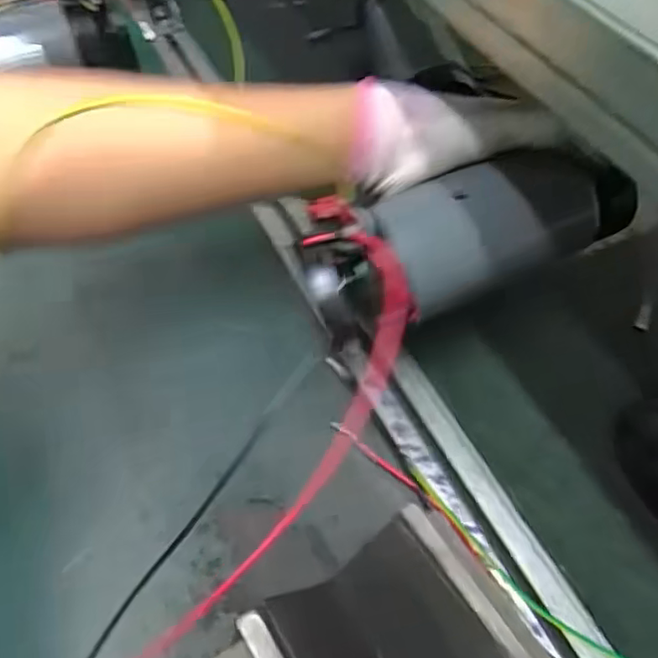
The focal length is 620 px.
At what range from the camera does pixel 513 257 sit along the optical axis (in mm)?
386

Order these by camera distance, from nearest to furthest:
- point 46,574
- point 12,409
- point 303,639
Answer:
point 303,639, point 46,574, point 12,409

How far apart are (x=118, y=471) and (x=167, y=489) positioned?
3.6 centimetres

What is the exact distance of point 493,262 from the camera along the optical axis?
0.383m

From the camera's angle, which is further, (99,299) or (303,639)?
(99,299)

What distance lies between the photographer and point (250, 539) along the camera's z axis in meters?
0.373

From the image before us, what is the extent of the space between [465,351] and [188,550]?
0.226 metres

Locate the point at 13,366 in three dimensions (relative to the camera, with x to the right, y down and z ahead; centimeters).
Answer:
(-22.0, 2.6, 43.1)

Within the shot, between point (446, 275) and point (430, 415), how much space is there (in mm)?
96

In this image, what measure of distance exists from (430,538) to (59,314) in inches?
12.24

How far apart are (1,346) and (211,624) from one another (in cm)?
24.3

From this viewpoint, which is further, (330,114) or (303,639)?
(330,114)

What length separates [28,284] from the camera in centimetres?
45.4

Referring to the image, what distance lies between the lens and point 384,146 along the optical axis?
38.3 cm

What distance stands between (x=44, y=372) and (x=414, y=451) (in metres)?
0.262

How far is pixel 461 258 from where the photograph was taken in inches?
15.00

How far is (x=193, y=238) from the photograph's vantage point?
0.489 m

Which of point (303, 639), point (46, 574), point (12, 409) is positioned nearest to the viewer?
point (303, 639)

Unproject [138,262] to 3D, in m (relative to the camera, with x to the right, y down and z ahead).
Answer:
(-0.147, -0.051, 0.474)

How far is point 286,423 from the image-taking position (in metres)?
0.420

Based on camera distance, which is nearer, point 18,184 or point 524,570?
point 18,184

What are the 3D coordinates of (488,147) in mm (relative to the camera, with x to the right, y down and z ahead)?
(98, -112, 381)

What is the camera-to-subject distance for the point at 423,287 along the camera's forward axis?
15.23 inches
